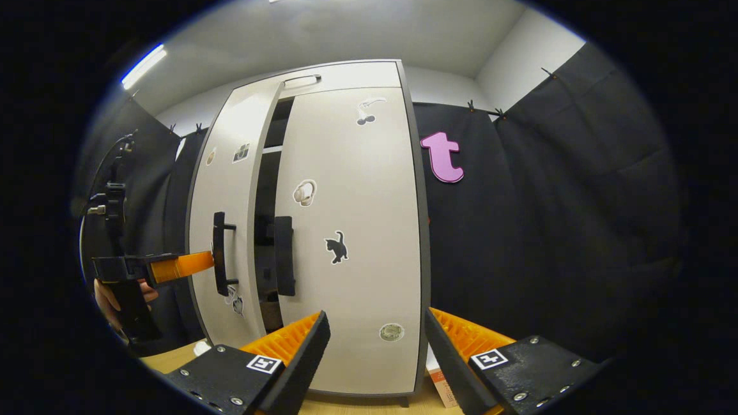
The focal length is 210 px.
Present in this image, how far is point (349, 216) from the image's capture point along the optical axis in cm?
32.1

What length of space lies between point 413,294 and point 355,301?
0.303 feet

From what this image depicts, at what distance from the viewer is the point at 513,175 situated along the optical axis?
75.9 centimetres

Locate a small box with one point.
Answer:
(441,380)

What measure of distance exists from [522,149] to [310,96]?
0.90 meters

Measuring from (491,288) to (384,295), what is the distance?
638 millimetres

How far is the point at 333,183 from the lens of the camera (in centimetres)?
33.4

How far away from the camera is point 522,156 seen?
70.3cm

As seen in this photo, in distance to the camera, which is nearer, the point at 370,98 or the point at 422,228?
the point at 422,228

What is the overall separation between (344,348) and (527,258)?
0.79 meters

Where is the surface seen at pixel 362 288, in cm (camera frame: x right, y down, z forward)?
(-1.0, 14.3, 29.5)

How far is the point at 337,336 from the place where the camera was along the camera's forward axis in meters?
0.28

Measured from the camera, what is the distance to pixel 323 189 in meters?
0.33

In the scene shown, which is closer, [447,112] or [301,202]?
[301,202]

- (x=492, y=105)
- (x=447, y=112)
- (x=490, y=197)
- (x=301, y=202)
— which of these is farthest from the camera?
(x=492, y=105)

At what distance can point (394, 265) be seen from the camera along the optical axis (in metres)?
0.30

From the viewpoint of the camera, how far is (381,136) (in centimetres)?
35.2

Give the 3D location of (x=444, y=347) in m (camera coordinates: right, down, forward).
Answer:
(0.044, 0.093, 0.086)
